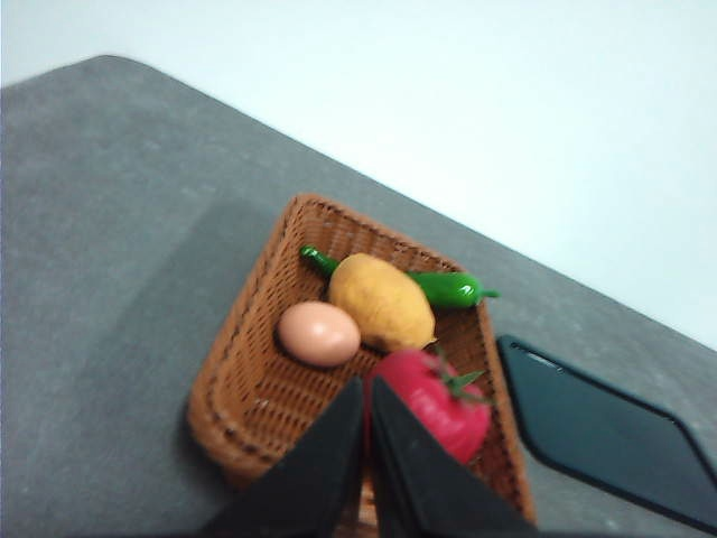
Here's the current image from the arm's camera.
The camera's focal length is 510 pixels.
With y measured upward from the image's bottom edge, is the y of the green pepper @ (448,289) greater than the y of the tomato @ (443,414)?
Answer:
Yes
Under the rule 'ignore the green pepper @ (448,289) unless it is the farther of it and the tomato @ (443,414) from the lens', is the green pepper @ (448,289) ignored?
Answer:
No
